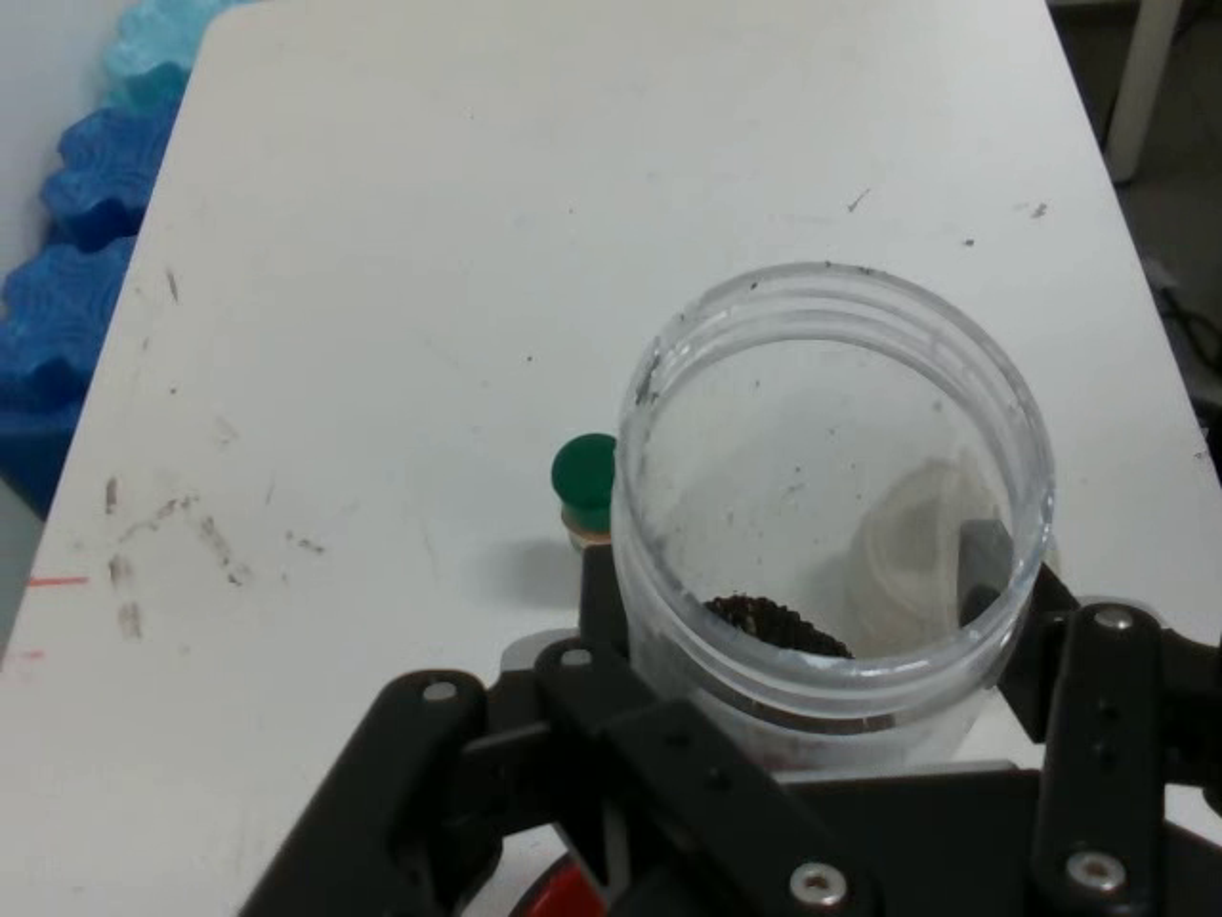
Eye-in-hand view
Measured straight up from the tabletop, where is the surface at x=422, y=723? about 366 mm
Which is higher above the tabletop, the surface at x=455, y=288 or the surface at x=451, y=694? the surface at x=451, y=694
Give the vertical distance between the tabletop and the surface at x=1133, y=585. about 0 mm
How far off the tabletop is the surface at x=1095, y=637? about 357 mm
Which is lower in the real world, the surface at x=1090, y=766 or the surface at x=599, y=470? the surface at x=599, y=470
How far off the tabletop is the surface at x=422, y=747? about 370 mm
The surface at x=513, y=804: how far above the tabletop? about 353 mm
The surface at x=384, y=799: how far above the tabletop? about 376 mm
